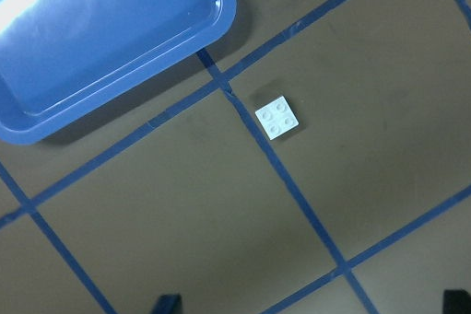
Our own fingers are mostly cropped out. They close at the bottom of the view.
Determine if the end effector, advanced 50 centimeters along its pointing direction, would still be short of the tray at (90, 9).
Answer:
Nope.
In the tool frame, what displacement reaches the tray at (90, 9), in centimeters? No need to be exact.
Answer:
Left 19 centimeters, up 16 centimeters, forward 27 centimeters.
